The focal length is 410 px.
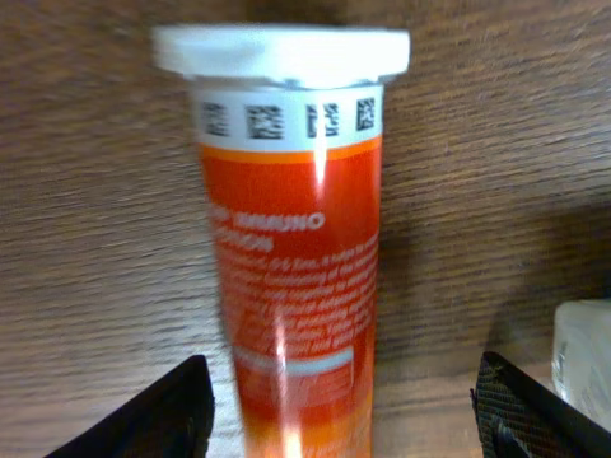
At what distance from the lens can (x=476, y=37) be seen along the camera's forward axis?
70mm

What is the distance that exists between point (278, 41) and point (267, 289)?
0.123 feet

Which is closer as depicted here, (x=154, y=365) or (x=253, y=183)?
(x=253, y=183)

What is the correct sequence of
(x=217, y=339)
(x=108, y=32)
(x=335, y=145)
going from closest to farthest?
(x=335, y=145) < (x=108, y=32) < (x=217, y=339)

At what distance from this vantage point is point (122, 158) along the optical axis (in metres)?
0.091

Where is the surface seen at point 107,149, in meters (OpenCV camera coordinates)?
(-0.041, -0.017, 0.091)

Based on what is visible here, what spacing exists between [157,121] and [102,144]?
0.014 metres

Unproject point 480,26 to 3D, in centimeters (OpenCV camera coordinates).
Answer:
(3.1, -3.6, 6.9)

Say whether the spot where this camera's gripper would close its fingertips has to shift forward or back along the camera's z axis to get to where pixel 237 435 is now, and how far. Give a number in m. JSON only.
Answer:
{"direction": "forward", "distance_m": 0.026}

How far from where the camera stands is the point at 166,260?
0.328 ft

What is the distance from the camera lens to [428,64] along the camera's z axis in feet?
0.241

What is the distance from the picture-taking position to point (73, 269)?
105mm

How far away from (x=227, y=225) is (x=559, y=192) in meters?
0.065

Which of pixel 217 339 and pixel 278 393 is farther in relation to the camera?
pixel 217 339

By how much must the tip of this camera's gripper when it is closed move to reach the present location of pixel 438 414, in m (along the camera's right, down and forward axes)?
(0.026, 0.015, 0.011)

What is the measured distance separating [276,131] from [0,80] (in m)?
0.067

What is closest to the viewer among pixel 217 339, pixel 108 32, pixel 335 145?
pixel 335 145

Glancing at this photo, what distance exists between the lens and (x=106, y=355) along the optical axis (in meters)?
0.115

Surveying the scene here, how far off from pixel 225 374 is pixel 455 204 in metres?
0.074

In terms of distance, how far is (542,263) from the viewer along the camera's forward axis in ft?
0.277

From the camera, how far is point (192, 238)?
9.6 cm

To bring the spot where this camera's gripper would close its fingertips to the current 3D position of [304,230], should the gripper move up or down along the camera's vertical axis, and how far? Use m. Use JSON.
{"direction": "up", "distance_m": 0.034}

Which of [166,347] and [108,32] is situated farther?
[166,347]

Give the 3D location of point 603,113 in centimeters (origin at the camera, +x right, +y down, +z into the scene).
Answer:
(5.5, -2.2, 7.1)

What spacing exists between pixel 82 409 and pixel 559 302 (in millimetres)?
132

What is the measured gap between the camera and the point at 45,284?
4.28 inches

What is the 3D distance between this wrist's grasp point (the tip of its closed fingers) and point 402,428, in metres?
0.031
